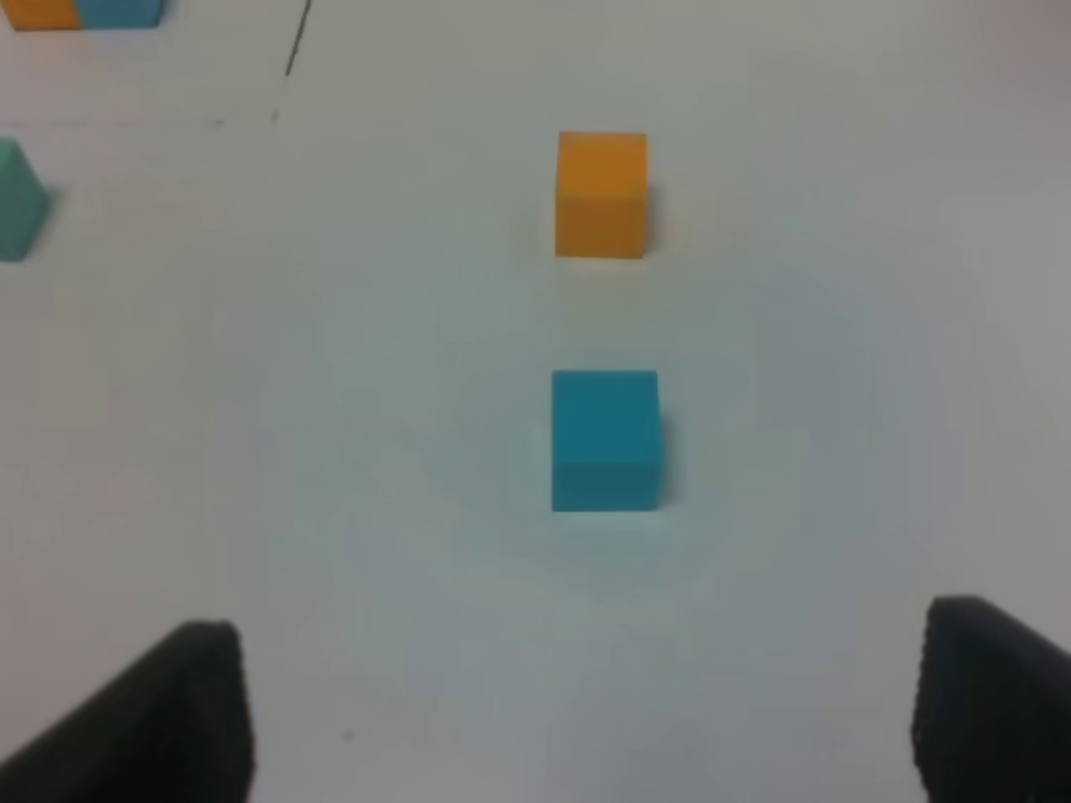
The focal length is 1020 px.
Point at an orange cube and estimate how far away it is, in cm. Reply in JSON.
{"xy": [601, 194], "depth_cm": 44.1}
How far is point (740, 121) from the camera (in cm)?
52.7
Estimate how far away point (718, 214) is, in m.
0.487
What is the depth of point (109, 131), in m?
0.517
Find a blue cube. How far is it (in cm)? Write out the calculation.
Pixel: (604, 439)
Endpoints: (607, 372), (607, 511)
Apparent span = 511 − 372 = 139 px
Physical span ≈ 5.3 cm
Depth = focal length × physical span ÷ apparent span = 1020 × 5.3 ÷ 139 = 38.9 cm
